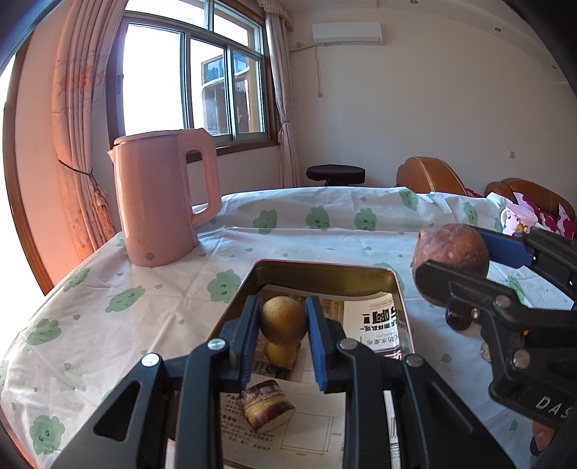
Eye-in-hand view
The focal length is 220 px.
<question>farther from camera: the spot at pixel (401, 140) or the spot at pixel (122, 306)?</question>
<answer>The spot at pixel (401, 140)</answer>
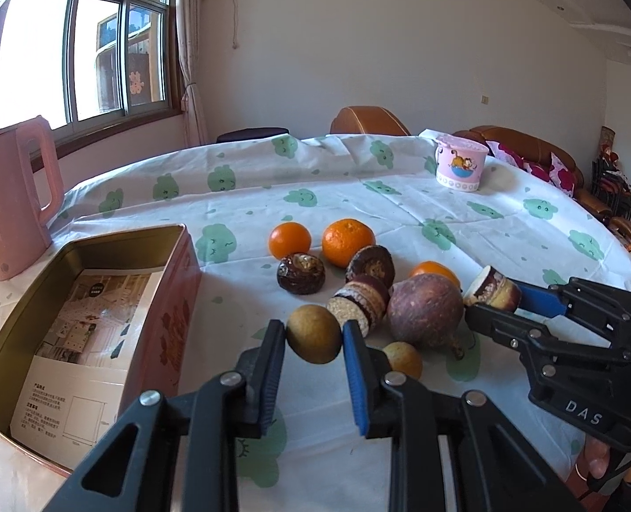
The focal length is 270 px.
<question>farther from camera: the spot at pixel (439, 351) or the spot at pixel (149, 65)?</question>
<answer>The spot at pixel (149, 65)</answer>
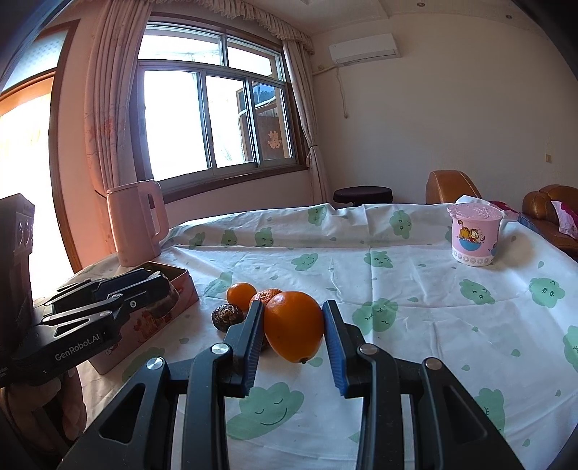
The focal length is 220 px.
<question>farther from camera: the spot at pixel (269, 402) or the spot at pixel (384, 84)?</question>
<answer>The spot at pixel (384, 84)</answer>
